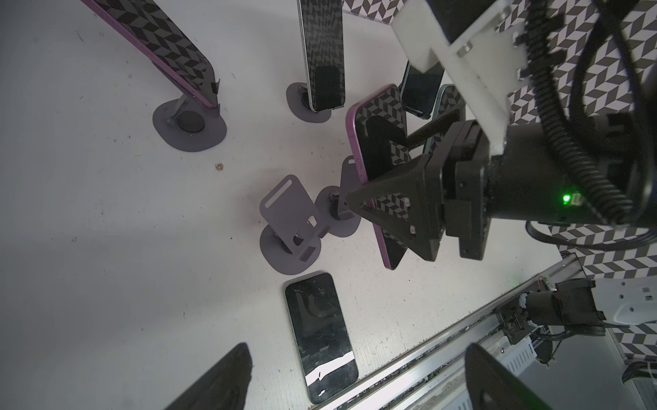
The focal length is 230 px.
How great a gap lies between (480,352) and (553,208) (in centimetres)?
8.7

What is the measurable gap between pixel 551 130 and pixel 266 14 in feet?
1.79

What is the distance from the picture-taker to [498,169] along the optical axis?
5.08 inches

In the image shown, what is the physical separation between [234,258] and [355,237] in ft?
0.60

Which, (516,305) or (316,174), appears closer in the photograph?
(316,174)

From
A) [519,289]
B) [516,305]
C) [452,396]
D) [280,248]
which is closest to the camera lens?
[280,248]

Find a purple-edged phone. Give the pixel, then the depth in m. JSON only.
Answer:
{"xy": [377, 156], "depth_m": 0.181}

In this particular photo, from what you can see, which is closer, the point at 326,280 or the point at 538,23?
the point at 538,23

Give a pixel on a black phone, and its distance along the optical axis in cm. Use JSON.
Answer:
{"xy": [320, 338], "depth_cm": 31.5}

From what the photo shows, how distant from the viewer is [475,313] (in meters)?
0.45

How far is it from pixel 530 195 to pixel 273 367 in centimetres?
31.2

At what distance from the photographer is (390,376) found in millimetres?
346

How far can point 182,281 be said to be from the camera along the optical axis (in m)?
0.28

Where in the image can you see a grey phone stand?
[338, 217]

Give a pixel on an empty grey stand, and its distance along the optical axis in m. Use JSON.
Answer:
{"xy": [290, 226], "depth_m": 0.269}

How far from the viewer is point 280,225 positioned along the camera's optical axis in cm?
25.8

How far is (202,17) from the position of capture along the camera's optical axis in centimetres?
39.2

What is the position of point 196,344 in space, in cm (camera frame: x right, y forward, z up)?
(-17.5, 26.3, -13.4)

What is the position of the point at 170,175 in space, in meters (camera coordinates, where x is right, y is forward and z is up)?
(-0.235, 0.303, 0.055)

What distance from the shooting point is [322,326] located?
320mm

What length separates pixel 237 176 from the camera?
337mm
